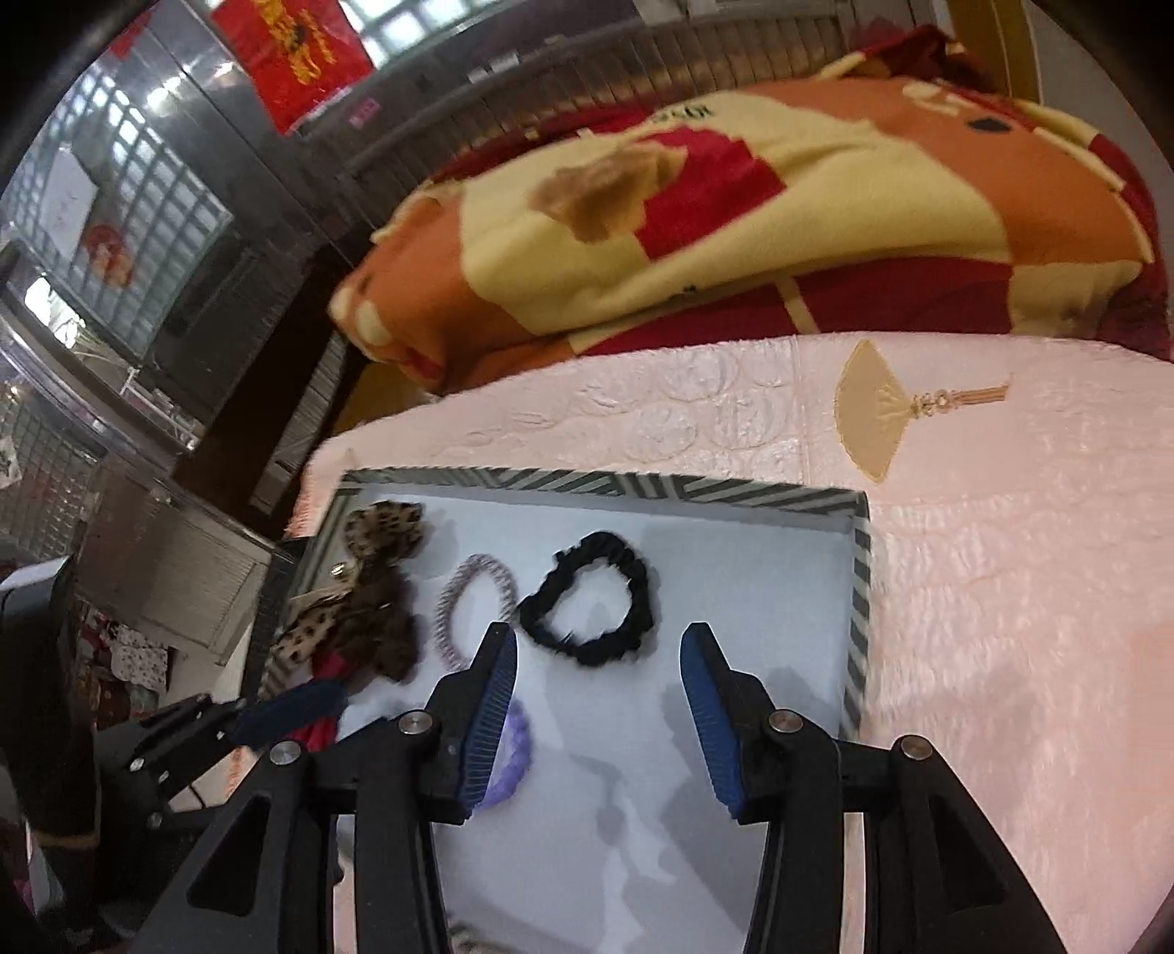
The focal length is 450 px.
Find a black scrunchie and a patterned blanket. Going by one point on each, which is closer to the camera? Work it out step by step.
Black scrunchie: pixel (601, 544), depth ≈ 21.0 cm
Patterned blanket: pixel (878, 194), depth ≈ 13.7 cm
Depths: 13.7 < 21.0
Closer: patterned blanket
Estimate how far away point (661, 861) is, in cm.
14.5
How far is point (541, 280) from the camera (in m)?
0.223
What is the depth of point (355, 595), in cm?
24.9
